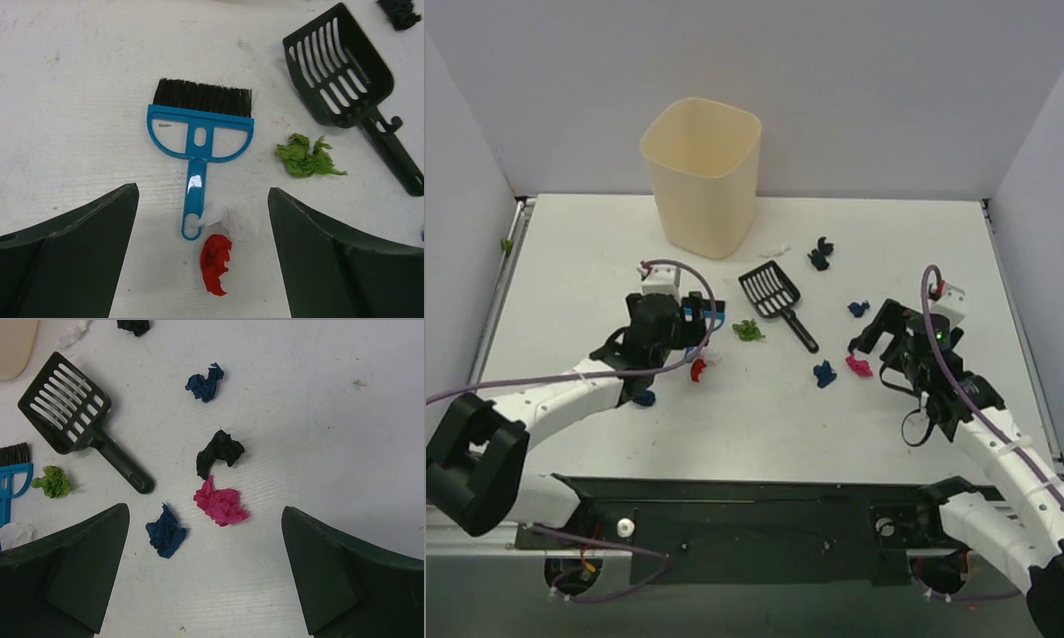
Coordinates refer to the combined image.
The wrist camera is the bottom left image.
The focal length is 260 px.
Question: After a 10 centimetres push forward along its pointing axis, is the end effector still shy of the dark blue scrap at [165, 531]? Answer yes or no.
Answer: no

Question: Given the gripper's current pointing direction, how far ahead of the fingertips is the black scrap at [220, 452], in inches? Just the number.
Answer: 4

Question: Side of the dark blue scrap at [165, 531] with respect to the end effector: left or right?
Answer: left

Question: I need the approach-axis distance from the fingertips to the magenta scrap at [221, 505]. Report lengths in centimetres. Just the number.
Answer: 6

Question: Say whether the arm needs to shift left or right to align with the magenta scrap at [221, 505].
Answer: right

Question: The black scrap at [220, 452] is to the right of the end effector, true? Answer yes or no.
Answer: yes

